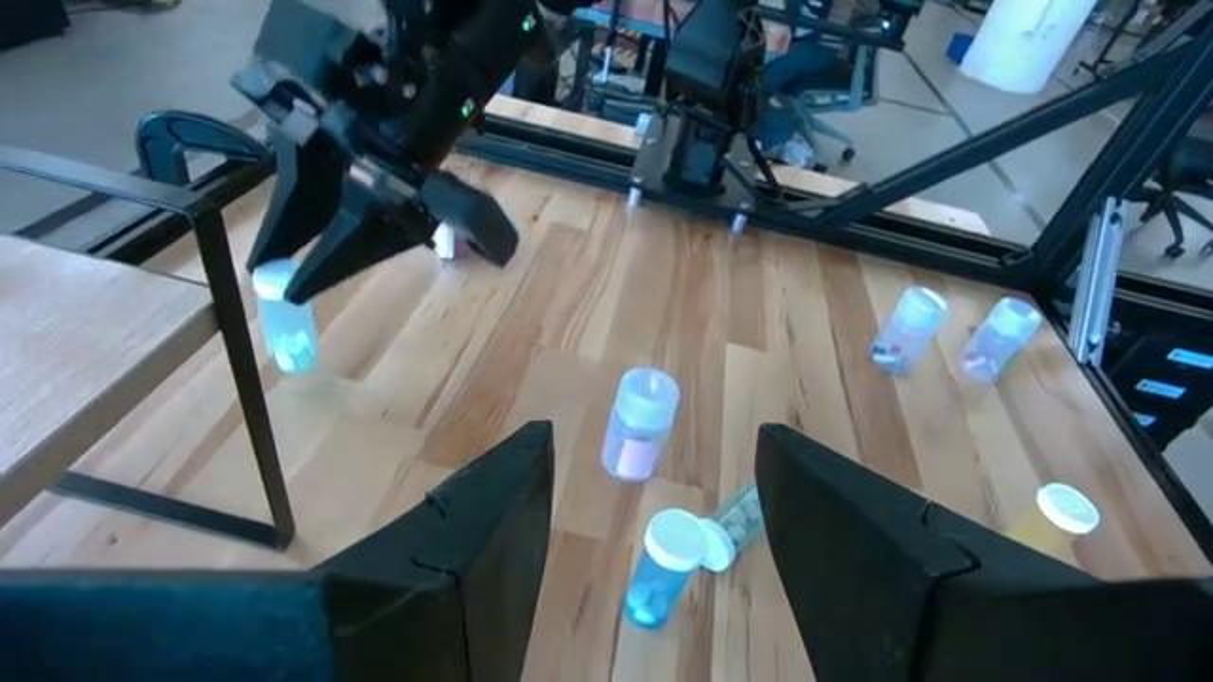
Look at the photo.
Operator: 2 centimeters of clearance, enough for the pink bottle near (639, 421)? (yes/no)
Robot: no
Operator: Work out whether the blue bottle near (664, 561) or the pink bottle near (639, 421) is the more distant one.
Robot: pink bottle
